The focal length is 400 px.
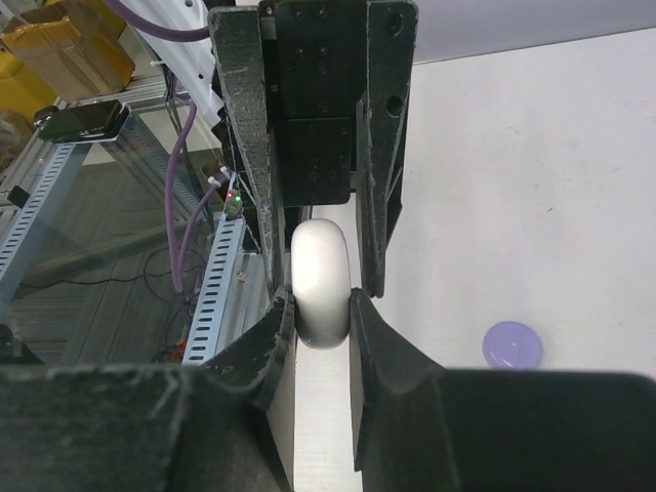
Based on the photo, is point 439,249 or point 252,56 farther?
point 439,249

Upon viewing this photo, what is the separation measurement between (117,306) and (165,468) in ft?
2.520

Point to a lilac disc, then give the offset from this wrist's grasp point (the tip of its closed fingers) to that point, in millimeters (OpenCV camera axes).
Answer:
(511,345), offset (165, 69, 207)

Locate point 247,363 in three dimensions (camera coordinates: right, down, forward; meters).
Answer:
(-0.016, 0.023, 0.080)

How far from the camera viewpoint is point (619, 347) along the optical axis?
0.346m

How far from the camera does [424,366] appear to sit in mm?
77

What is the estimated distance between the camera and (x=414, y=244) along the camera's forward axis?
447 mm

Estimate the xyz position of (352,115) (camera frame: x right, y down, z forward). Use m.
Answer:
(0.011, -0.064, 0.192)

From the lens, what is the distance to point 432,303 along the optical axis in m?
0.406

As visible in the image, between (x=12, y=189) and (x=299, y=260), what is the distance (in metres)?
0.729

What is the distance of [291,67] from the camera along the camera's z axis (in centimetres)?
17.7

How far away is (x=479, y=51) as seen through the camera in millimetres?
601

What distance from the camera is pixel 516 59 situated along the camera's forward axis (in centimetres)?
56.7

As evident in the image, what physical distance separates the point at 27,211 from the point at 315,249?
2.288ft

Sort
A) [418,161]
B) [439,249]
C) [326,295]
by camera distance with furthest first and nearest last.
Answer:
[418,161] > [439,249] > [326,295]

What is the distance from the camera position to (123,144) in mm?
725

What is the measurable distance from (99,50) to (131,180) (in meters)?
0.239

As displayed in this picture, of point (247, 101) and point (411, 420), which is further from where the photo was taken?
point (247, 101)
